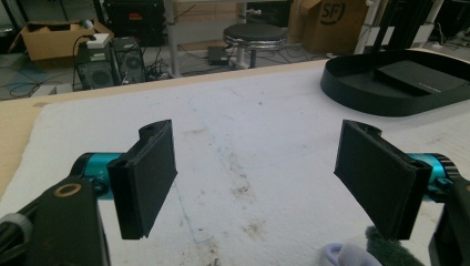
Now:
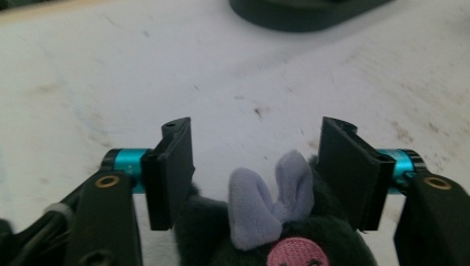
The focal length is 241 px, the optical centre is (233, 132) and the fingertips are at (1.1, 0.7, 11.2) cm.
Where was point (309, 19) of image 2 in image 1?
[394, 106]
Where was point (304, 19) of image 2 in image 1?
[389, 106]
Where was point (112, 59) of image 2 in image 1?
[239, 118]
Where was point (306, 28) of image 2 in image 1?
[390, 113]
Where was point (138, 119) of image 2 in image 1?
[263, 161]
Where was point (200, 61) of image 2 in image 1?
[304, 127]
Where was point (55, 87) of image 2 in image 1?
[203, 131]
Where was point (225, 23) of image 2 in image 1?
[320, 103]
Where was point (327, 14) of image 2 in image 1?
[409, 104]
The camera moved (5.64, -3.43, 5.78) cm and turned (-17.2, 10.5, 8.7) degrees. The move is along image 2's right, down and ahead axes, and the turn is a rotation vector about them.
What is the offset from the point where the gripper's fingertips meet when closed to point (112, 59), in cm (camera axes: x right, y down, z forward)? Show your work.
In image 1: (239, 118)
Lens distortion: small
Without the rotation = (239, 118) rotated by (17.2, -10.5, -8.7) degrees = (185, 44)
Shift in x = 185 - 112 = 73 px
Pixels from centre = 185 - 233 = -48 px
Depth = (focal length · move right - pixels from centre · move ahead) / shift = (241 · 5.64 - (-48) · 5.78) / 73 = (1359.24 - (-277.44)) / 73 = 1636.68 / 73 = 22.4 cm
Right of the camera = (x - centre x) · depth / focal length = (112 - 233) · 22.4 / 241 = -11.2 cm
Down from the camera = (y - centre y) · depth / focal length = (59 - 132) · 22.4 / 241 = -6.8 cm
From the fingertips = (right, down, depth) - fingertips = (-11.2, -6.8, 22.4) - (1.1, 0.7, 11.2) = (-12.3, -7.5, 11.2) cm
Between the fingers? no
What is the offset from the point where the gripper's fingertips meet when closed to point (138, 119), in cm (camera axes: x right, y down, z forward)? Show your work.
In image 1: (263, 161)
Lens distortion: small
Without the rotation = (263, 161) rotated by (17.2, -10.5, -8.7) degrees = (217, 87)
Shift in x = 217 - 138 = 79 px
Pixels from centre = 217 - 233 = -16 px
Depth = (focal length · move right - pixels from centre · move ahead) / shift = (241 · 5.64 - (-16) · 5.78) / 79 = (1359.24 - (-92.48)) / 79 = 1451.72 / 79 = 18.4 cm
Right of the camera = (x - centre x) · depth / focal length = (138 - 233) · 18.4 / 241 = -7.3 cm
Down from the camera = (y - centre y) · depth / focal length = (119 - 132) · 18.4 / 241 = -1.0 cm
From the fingertips = (right, down, depth) - fingertips = (-7.3, -1.0, 18.4) - (1.1, 0.7, 11.2) = (-8.4, -1.7, 7.2) cm
Between the fingers? no
